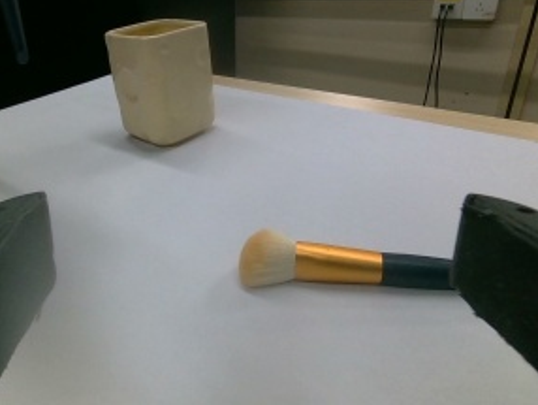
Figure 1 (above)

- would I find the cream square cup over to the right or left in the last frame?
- left
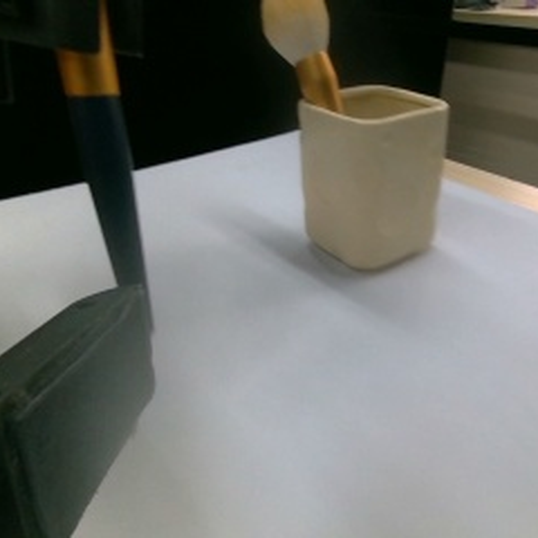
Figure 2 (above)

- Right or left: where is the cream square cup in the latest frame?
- right
